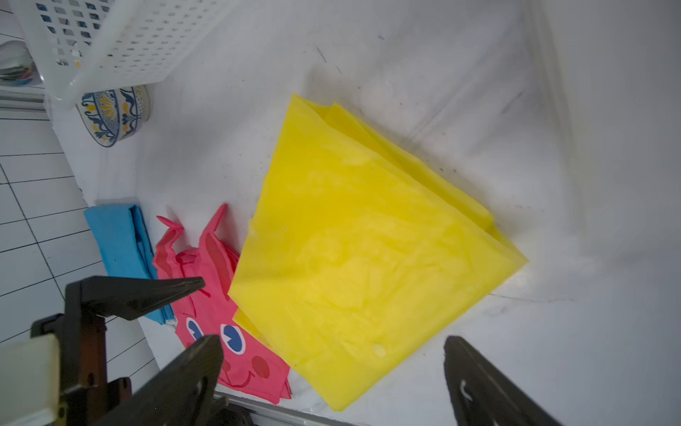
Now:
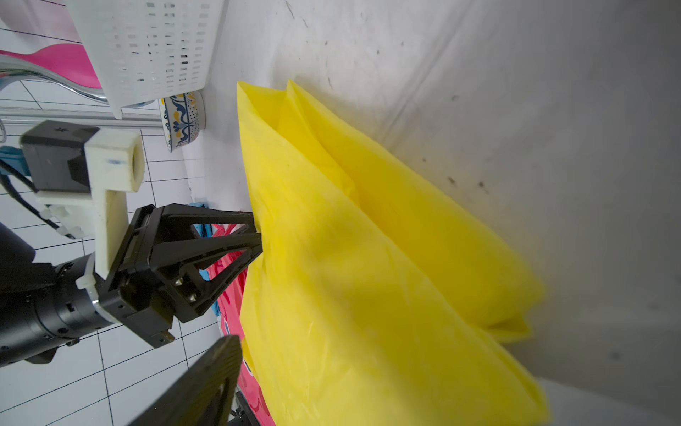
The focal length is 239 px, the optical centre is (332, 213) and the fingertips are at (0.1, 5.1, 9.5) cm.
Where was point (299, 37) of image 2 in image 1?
[332, 76]
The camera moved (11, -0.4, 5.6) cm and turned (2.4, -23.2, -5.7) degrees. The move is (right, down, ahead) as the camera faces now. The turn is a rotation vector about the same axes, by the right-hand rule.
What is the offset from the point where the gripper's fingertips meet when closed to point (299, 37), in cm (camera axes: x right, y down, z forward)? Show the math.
In image 1: (332, 76)
Lens distortion: small
Without the rotation = (332, 76) rotated by (-2.4, 23.2, 5.7) degrees = (448, 82)
Parallax in x = 448 - 299 = 149 px
Pixels from centre = 448 - 332 = 116 px
Depth = (focal length * move right - pixels from centre * move ahead) / parallax = (239 * 11 - 116 * 5.6) / 149 = (2629 - 649.6) / 149 = 1979.4 / 149 = 13.3 cm
Right of the camera ≈ -1.9 cm
Down from the camera ≈ -9.1 cm
Offset = (right, down, depth) - fingertips = (-1.9, -9.1, 13.3) - (0.1, 5.1, 9.5) = (-2.0, -14.2, 3.8) cm
Would closing now pinch that exact spot? no
